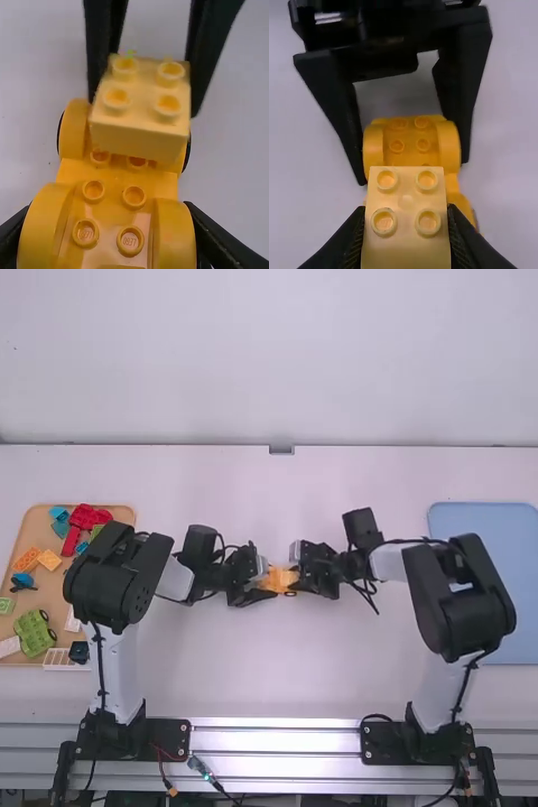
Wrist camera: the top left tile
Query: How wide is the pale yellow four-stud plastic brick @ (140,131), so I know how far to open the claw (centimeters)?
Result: 3 cm.
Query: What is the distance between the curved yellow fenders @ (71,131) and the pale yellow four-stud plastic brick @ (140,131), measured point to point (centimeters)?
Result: 3 cm.
